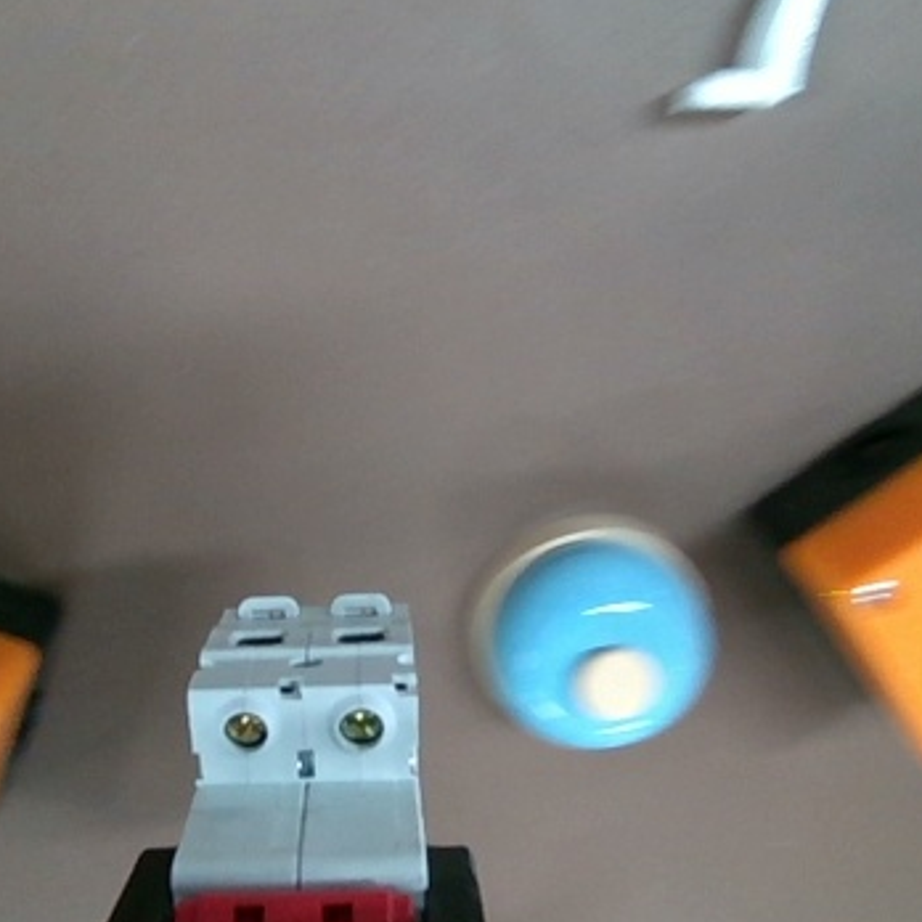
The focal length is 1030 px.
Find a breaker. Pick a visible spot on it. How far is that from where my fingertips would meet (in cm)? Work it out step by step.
Where the fingertips would meet: pixel (304, 902), depth ~ 16.4 cm
Breaker: pixel (298, 870), depth ~ 14.3 cm
Ahead = object depth - fingertip depth = 14.3 - 16.4 = -2.1 cm
Right of the fingertips ~ 0.0 cm
Down from the fingertips ~ -1.2 cm
Straight-line distance = sqrt(ahead**2 + right**2 + down**2) = sqrt((-2.1)**2 + 0.0**2 + (-1.2)**2) = 2.4 cm
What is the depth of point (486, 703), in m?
0.310
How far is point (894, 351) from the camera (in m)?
0.278
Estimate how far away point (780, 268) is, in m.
0.270
